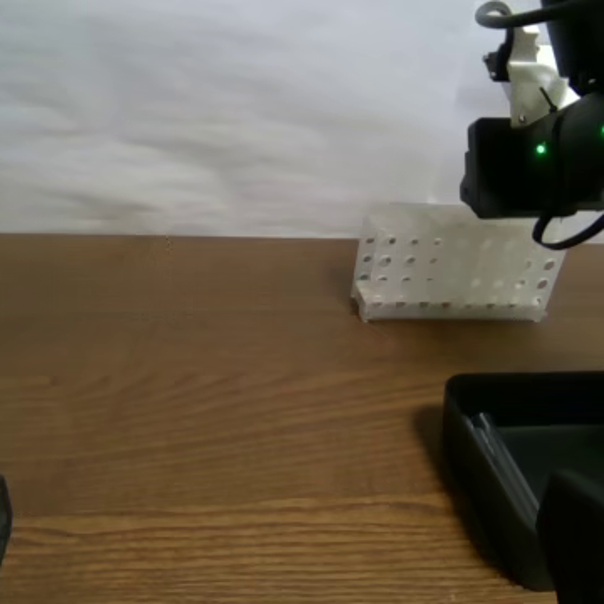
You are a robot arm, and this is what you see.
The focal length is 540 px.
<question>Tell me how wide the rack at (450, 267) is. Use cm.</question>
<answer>10.2</answer>
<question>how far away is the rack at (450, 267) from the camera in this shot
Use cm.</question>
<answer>47.5</answer>
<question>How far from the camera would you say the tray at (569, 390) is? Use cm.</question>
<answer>36.9</answer>
